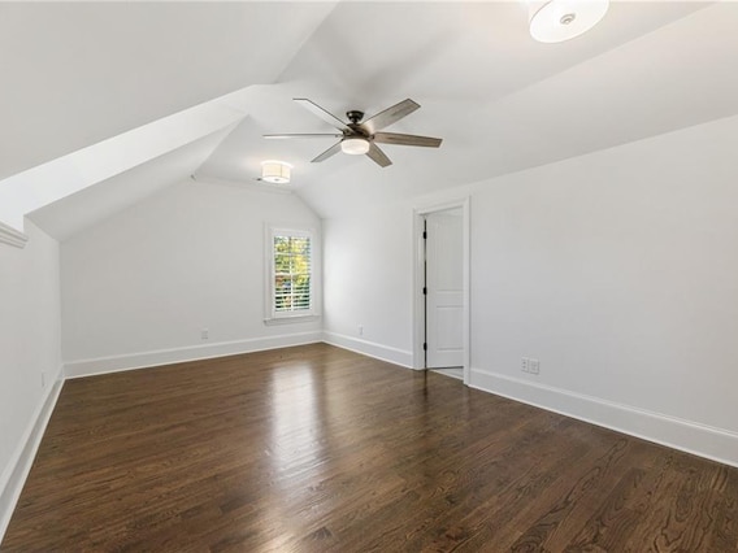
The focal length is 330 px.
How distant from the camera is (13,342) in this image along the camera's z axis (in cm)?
223

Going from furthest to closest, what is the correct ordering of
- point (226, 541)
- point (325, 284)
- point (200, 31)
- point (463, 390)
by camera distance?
point (325, 284) > point (463, 390) > point (226, 541) > point (200, 31)

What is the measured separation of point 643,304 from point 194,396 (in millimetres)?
4243

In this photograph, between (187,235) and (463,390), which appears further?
(187,235)

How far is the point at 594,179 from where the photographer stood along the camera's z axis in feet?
9.06

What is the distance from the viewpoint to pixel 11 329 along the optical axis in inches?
85.5

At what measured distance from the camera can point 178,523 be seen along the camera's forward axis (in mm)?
1749

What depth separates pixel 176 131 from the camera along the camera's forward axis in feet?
8.96

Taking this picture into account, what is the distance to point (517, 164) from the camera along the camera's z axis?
3.19m

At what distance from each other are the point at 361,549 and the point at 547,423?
6.52ft

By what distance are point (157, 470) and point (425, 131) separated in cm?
341

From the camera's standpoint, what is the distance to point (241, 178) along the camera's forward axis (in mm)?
5133

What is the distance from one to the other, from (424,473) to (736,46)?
307 centimetres

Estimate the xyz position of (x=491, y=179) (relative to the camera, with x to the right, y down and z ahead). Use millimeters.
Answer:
(1339, -1050, 3528)

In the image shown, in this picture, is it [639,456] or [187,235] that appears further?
[187,235]

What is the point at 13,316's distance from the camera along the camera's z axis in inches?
87.4

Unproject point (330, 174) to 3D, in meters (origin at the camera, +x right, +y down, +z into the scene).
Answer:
(-0.54, -1.48, 4.83)

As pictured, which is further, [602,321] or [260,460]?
[602,321]

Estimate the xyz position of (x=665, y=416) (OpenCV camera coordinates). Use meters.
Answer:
(2.23, 1.05, 2.37)

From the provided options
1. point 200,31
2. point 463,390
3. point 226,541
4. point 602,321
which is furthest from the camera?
point 463,390

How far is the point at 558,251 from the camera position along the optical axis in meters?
3.02

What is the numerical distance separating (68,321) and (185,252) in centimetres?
154

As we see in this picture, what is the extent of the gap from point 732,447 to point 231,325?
223 inches
